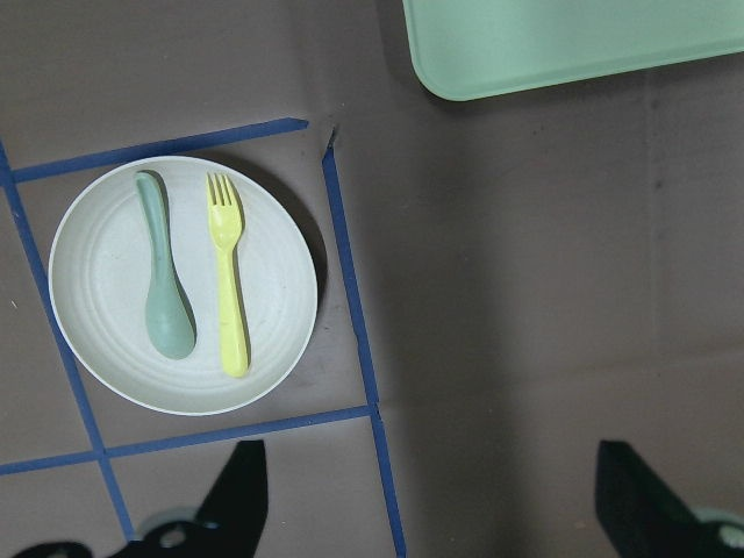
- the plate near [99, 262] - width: 8.0 inches
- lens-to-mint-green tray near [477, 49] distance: 15.3 inches
